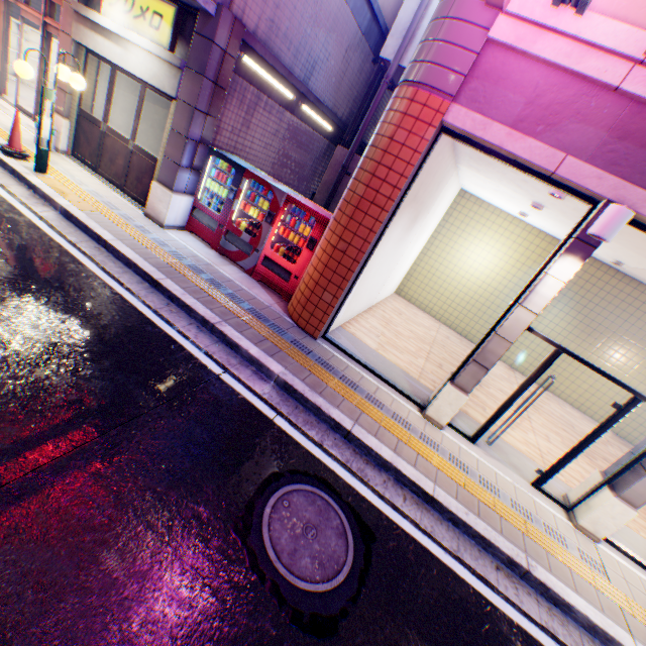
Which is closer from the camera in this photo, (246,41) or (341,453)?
(341,453)

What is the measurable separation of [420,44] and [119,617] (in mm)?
7503

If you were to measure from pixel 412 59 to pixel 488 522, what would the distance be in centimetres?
701

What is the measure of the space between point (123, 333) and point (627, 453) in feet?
26.5

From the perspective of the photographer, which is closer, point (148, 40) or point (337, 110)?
point (148, 40)

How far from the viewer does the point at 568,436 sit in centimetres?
877

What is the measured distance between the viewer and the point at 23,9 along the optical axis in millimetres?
8891

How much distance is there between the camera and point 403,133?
5078mm

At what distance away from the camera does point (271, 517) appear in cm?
331

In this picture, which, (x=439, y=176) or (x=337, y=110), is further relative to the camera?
(x=337, y=110)

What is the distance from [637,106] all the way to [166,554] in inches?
277

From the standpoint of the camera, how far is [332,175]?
35.1ft

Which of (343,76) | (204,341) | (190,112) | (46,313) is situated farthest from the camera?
(343,76)

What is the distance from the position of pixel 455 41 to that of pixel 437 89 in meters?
0.59

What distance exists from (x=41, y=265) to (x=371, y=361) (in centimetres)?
591

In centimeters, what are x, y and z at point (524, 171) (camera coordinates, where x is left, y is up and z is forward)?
(-297, 224, 476)

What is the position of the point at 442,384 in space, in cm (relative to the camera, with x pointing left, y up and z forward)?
(-224, -114, 604)

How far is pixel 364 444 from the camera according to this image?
4645 mm

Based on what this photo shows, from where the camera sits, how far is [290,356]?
5.57 m

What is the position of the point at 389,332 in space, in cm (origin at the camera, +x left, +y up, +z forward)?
(-183, -27, 895)

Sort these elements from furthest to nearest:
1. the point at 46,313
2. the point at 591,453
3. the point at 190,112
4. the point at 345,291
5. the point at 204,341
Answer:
the point at 591,453, the point at 190,112, the point at 345,291, the point at 204,341, the point at 46,313

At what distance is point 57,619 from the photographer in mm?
2100

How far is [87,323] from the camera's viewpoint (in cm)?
433
